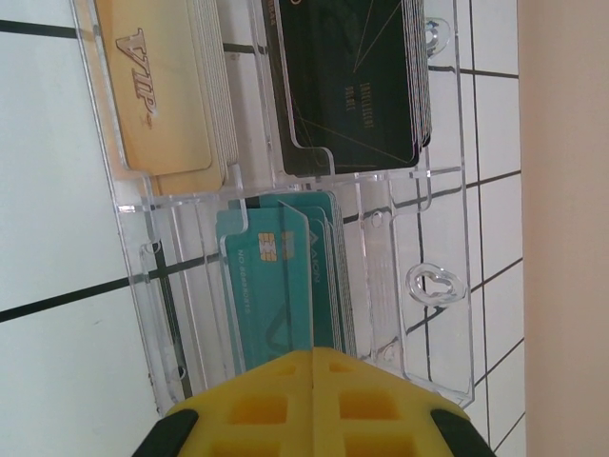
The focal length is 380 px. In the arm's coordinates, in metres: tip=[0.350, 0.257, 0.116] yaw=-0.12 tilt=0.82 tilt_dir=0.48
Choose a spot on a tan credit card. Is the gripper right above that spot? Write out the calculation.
Tan credit card: pixel (162, 102)
Going straight down, the gripper lands at: (162, 305)
Error right in the image ~ -0.012 m
Error up in the image ~ 0.079 m
Image right, in the arm's axes = (cos(yaw), sin(yaw)) = (cos(-0.12), sin(-0.12)) = (0.993, -0.120)
Image up, in the arm's axes = (-sin(yaw), cos(yaw)) = (0.120, 0.993)
Move = error right * image right + error up * image up = -0.012 * (0.993, -0.120) + 0.079 * (0.120, 0.993) = (-0.002, 0.080) m
Target = tip + move = (0.350, 0.257) + (-0.002, 0.080) = (0.348, 0.337) m
Length of the move = sqrt((-0.002)**2 + 0.080**2) = 0.080 m
Lined up (within 0.02 m)? 0.080 >= 0.02, so no
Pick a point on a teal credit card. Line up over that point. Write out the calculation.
Teal credit card: pixel (267, 261)
Going straight down, the gripper lands at: (162, 305)
Error right in the image ~ 0.022 m
Error up in the image ~ 0.022 m
Image right, in the arm's axes = (cos(yaw), sin(yaw)) = (cos(-0.12), sin(-0.12)) = (0.993, -0.120)
Image up, in the arm's axes = (-sin(yaw), cos(yaw)) = (0.120, 0.993)
Move = error right * image right + error up * image up = 0.022 * (0.993, -0.120) + 0.022 * (0.120, 0.993) = (0.024, 0.019) m
Target = tip + move = (0.350, 0.257) + (0.024, 0.019) = (0.374, 0.276) m
Length of the move = sqrt(0.024**2 + 0.019**2) = 0.031 m
Lined up already (within 0.02 m)? 0.031 >= 0.02, so no
